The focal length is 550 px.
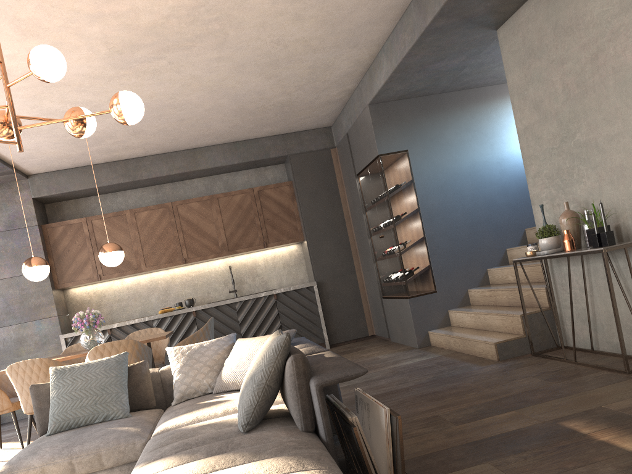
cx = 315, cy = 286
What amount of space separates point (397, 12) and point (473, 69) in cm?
134

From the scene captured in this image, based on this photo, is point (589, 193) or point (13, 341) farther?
point (13, 341)

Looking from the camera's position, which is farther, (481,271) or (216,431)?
(481,271)

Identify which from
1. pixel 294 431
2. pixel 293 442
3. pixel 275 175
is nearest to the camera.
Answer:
pixel 293 442

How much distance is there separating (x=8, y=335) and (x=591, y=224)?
6718 mm

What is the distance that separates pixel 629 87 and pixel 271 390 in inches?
114

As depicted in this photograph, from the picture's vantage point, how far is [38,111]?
200 inches

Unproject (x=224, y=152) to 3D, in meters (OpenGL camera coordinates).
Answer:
(-1.24, 1.83, -7.44)

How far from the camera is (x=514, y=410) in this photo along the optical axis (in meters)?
3.23

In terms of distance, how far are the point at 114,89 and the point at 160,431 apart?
334 cm

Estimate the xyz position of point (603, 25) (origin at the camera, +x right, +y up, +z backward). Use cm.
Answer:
(185, 168, -351)

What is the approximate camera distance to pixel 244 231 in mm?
7610

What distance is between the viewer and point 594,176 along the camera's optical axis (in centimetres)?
387

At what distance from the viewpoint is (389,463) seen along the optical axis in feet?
8.11

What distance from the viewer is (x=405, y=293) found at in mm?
6124

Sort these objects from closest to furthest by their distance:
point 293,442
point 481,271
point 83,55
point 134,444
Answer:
point 293,442 → point 134,444 → point 83,55 → point 481,271

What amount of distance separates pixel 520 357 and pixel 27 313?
234 inches

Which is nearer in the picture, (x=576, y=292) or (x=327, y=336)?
(x=576, y=292)

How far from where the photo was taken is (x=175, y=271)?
7.78 meters

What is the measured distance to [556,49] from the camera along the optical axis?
3.98 meters

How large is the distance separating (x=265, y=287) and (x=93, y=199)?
269cm

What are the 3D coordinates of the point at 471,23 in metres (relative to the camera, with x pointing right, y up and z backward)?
(1.26, 2.12, -4.40)

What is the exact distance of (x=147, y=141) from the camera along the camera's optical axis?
6.64 m
